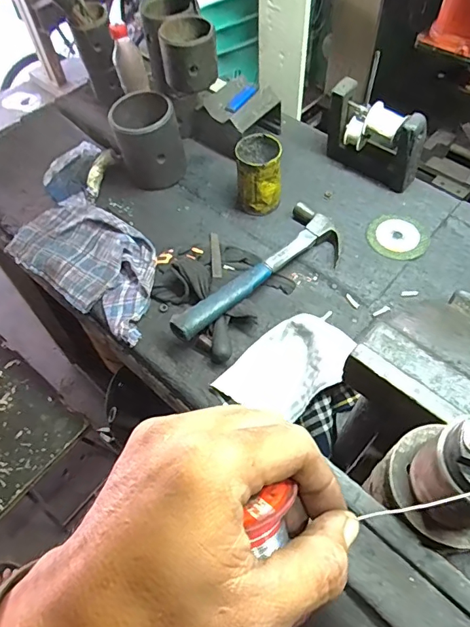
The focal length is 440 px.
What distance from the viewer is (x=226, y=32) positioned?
1219 mm

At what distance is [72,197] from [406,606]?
2.705ft

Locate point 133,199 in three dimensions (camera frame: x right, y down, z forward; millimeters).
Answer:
(-193, -216, 840)

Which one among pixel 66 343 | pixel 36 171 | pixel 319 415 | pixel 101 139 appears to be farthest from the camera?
pixel 66 343

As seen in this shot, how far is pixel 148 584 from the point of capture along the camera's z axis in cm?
14.8

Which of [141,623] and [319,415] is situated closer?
[141,623]

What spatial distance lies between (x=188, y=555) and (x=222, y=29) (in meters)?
1.356

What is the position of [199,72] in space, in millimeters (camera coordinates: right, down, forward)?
(-59, -397, 731)

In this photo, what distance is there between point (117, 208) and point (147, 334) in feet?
0.952

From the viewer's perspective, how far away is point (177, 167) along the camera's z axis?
84.3 cm

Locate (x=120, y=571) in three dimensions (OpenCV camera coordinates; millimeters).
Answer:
(-39, 88, 152)

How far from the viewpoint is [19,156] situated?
35.60 inches

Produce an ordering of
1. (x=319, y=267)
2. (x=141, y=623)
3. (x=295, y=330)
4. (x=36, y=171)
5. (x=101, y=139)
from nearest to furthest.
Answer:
(x=141, y=623) < (x=295, y=330) < (x=319, y=267) < (x=36, y=171) < (x=101, y=139)

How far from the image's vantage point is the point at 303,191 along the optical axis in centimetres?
81.9

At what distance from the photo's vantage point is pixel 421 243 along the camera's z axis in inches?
29.12

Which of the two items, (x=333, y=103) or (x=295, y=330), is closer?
(x=295, y=330)

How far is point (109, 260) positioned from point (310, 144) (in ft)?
1.507

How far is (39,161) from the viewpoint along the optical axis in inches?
35.48

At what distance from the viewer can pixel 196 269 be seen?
0.706 metres

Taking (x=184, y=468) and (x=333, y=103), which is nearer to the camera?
(x=184, y=468)

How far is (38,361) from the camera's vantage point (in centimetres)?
162.8

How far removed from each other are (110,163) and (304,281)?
0.449 metres

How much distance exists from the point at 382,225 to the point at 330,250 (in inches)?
4.18
